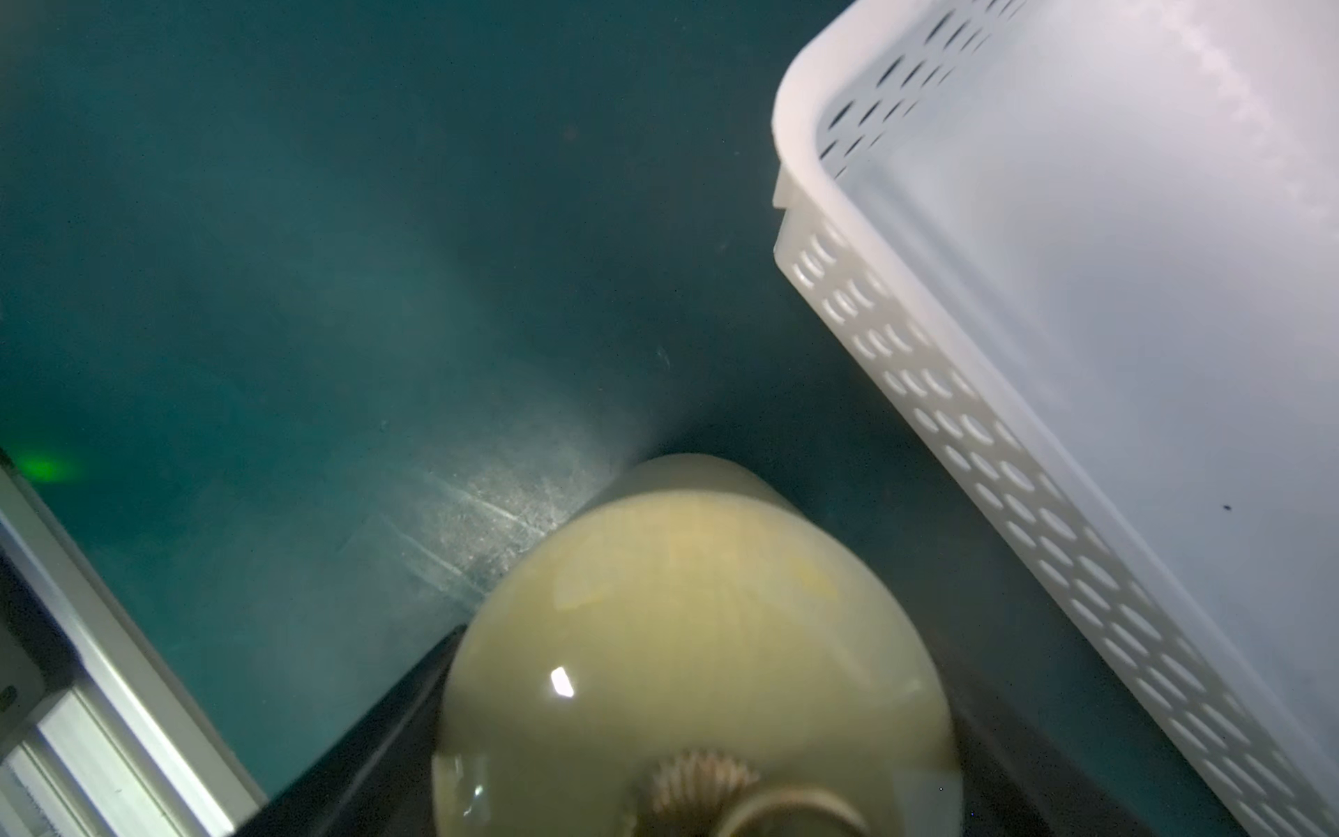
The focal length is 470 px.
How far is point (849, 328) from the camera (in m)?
0.157
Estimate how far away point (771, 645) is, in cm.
6.3
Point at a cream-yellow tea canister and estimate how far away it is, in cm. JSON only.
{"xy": [687, 602], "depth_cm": 6.6}
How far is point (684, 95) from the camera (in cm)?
18.3
